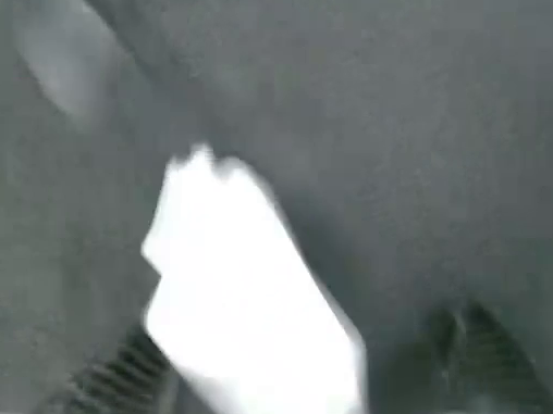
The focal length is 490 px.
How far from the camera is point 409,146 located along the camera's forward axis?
107 mm

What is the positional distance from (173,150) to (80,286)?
0.147 ft

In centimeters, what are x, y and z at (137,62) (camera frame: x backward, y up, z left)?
(-9.7, 2.9, 2.7)

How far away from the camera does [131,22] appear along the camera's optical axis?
0.09 m

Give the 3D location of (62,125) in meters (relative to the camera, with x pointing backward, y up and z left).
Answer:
(-0.102, 0.017, 0.045)

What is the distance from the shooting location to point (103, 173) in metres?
0.11

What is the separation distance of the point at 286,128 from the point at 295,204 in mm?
17

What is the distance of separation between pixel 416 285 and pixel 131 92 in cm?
8.0

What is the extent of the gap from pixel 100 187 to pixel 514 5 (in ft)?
0.30

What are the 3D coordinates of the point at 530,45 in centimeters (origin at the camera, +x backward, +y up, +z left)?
(-9.8, 3.1, -4.8)

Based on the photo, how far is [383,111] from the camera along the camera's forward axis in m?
0.10

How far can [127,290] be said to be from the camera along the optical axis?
0.402 ft

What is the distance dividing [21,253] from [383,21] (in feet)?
0.32

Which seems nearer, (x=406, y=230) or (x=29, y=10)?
(x=29, y=10)

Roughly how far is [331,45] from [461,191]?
0.144 feet

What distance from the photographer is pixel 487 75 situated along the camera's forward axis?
0.10 metres

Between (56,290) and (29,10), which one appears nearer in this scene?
(29,10)

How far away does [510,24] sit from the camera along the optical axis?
9.6 cm

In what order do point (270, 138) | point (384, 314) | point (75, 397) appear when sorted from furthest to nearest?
point (384, 314) > point (270, 138) > point (75, 397)

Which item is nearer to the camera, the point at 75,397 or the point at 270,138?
the point at 75,397

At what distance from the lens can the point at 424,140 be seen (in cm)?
10.6

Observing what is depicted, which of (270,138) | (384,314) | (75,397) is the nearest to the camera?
(75,397)

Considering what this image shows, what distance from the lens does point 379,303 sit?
125mm
